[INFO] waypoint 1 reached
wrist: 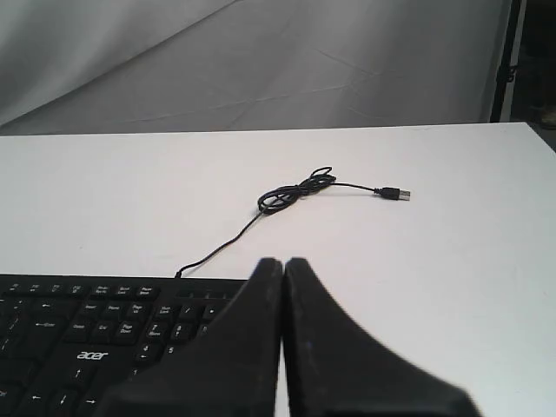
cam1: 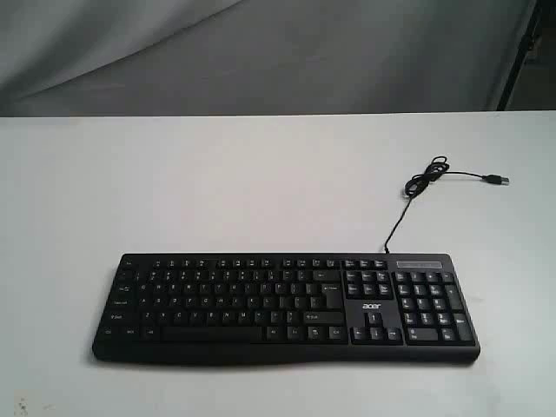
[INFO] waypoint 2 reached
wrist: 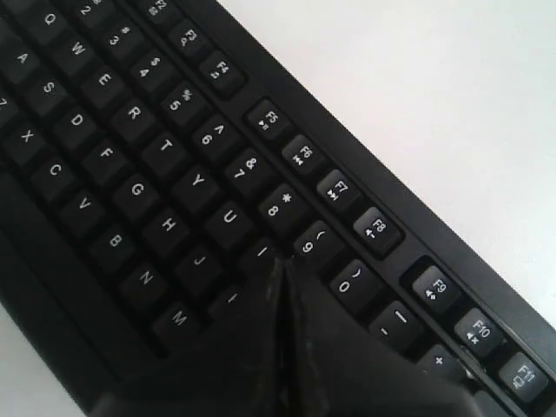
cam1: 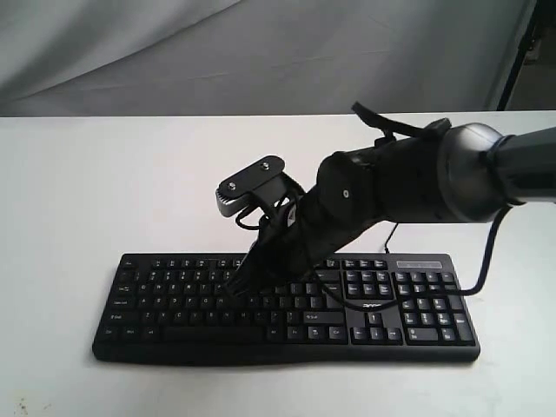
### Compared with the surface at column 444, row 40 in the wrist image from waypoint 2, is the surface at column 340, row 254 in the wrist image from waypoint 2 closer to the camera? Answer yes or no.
Yes.

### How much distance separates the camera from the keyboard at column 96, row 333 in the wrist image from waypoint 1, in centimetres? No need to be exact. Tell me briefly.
Roughly 33cm.

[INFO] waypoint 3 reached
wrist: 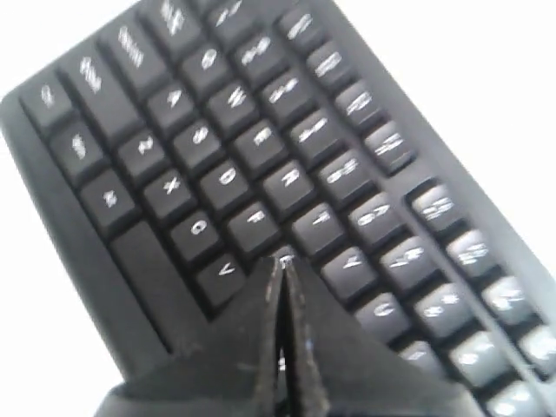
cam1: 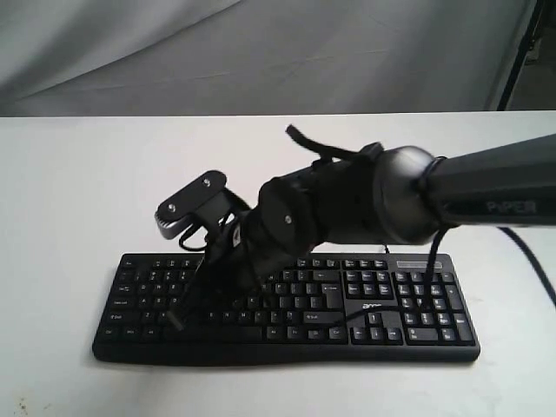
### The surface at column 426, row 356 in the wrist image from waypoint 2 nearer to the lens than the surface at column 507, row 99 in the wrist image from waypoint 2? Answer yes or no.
Yes.

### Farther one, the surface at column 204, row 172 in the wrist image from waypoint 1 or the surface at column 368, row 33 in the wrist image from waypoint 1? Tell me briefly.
The surface at column 368, row 33 in the wrist image from waypoint 1 lies farther out.

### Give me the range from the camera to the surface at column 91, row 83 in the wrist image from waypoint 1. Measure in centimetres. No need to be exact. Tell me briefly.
Maybe 122cm.

